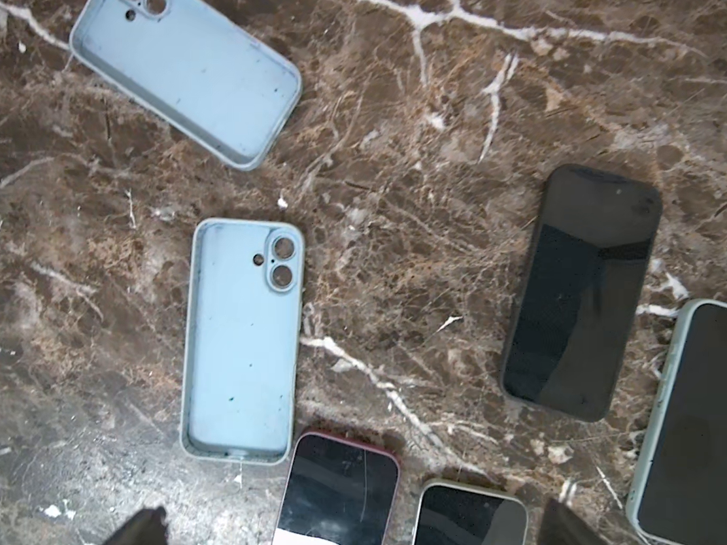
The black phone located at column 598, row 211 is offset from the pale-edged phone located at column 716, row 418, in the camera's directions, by 7.4 cm to the left, 12.6 cm up and 0.3 cm forward.
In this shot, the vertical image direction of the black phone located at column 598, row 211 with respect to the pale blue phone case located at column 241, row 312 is up.
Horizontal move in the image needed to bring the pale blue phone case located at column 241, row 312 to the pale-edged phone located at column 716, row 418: right.
